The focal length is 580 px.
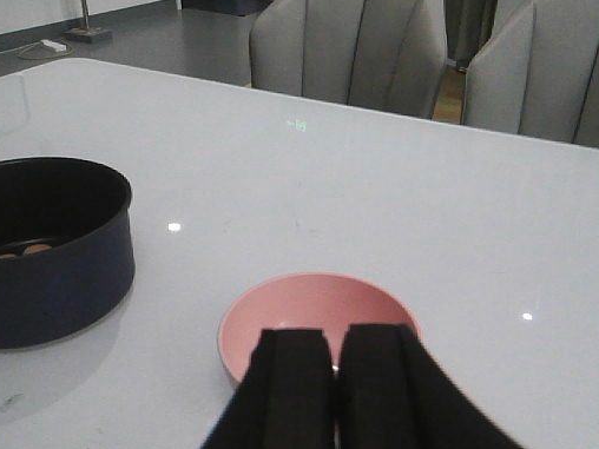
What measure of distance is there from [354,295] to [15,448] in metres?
0.241

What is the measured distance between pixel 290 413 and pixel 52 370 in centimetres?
39.9

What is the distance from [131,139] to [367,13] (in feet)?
2.474

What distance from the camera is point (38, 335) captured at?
17.59 inches

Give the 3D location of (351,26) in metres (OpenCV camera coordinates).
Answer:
(0.123, -0.465, 1.354)

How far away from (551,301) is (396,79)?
877 mm

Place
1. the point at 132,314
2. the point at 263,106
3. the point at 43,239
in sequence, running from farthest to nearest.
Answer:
1. the point at 263,106
2. the point at 43,239
3. the point at 132,314

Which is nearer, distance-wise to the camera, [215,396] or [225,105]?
[215,396]

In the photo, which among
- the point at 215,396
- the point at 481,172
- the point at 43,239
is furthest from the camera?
the point at 481,172

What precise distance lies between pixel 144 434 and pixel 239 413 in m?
0.334

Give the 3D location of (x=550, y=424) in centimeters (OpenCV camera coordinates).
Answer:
(17.1, 13.7, 39.6)

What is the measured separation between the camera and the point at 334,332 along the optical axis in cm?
43.1

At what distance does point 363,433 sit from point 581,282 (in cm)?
52.3

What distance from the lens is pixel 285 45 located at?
4.440ft

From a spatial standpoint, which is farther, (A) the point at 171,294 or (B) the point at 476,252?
(B) the point at 476,252

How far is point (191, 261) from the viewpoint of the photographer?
0.556 meters

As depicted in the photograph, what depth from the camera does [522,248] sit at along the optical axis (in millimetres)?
586

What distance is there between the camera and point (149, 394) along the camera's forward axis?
16.36 inches

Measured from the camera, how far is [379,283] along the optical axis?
53.1 cm

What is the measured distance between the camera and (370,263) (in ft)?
1.834

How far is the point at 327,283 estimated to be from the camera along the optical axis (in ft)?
1.463

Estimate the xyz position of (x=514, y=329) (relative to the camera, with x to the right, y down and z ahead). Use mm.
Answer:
(179, 87, 480)

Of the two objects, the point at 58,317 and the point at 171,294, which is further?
the point at 171,294
